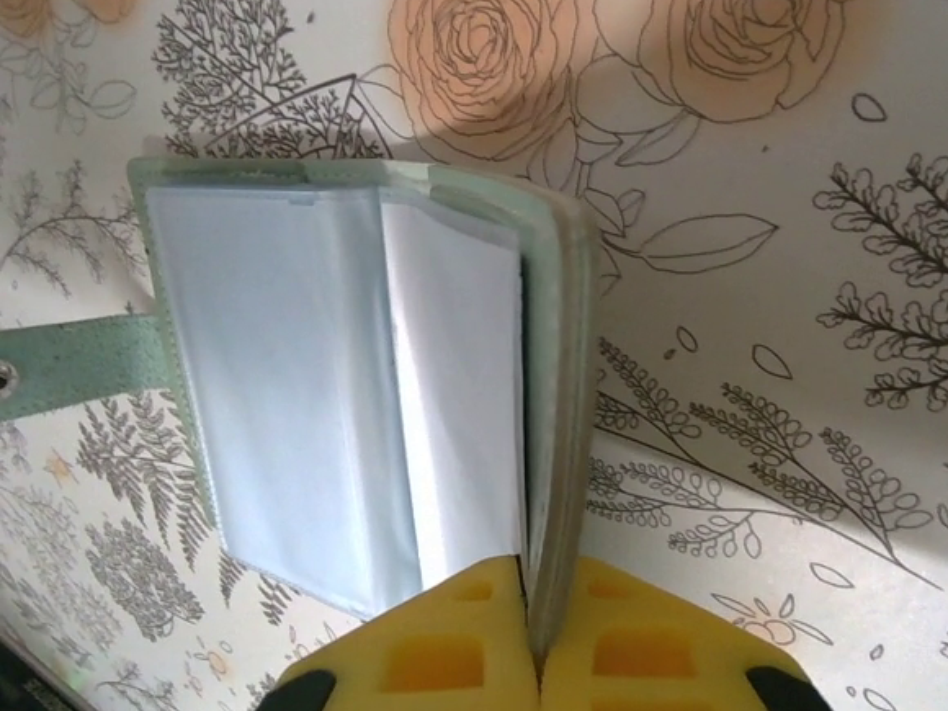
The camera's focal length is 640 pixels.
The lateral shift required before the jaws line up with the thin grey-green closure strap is 4.4in left.
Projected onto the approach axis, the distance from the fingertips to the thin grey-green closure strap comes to 2.6in.
